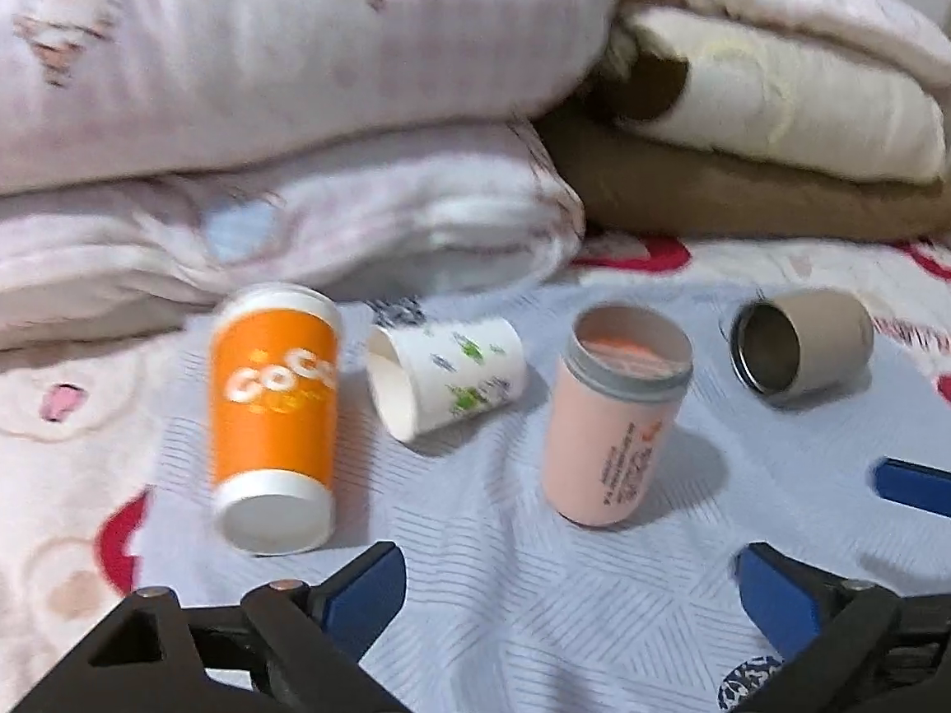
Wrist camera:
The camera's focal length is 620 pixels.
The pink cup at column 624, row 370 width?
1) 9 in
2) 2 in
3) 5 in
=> 2
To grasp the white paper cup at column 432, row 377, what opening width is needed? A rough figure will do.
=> 2 in
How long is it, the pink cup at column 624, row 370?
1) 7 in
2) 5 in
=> 2
